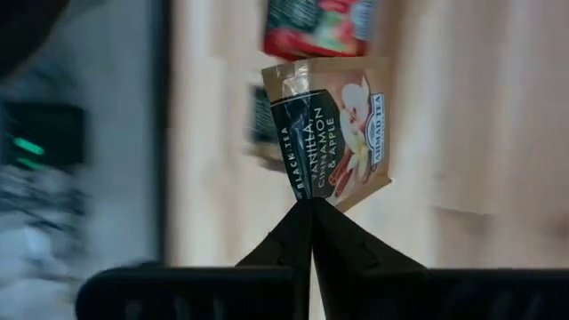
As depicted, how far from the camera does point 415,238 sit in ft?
0.73

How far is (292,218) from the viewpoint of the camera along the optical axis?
8.7cm

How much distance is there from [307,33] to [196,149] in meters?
0.22

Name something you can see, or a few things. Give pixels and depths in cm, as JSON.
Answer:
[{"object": "beige sachet", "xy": [324, 129], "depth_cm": 10.9}]

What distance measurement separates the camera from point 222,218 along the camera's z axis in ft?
1.12

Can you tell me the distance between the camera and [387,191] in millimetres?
234

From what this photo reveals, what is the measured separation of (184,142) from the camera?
0.38 meters

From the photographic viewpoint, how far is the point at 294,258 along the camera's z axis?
6.3 cm

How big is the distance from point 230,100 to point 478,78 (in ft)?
0.77

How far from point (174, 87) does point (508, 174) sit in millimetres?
369

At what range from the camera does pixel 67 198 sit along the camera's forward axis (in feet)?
6.01

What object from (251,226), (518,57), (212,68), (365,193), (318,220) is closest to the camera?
(318,220)

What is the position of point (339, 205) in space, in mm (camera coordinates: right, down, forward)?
(22, 18, 118)

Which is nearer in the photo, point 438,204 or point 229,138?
point 438,204

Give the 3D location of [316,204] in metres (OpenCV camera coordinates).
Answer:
(0.011, 0.014, 0.100)

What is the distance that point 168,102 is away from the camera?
1.259ft

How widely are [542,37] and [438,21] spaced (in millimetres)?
63

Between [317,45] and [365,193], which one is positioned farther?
[317,45]
